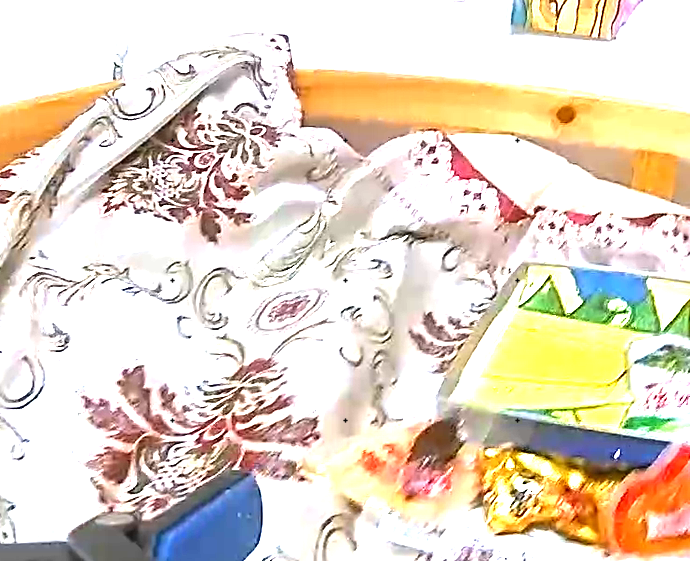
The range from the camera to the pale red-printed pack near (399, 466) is 384mm.
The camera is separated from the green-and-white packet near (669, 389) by 455mm.
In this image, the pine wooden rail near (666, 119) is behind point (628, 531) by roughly 366mm.
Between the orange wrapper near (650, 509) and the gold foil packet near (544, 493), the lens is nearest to the orange wrapper.
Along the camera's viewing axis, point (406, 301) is 610mm out.
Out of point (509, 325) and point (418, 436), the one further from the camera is point (509, 325).
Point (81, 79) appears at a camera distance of 1014mm.
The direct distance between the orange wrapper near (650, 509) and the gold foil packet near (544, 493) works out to 76mm.
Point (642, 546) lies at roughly 315mm from the camera.
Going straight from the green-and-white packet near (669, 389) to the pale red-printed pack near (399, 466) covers 217mm.
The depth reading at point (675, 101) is 726mm.
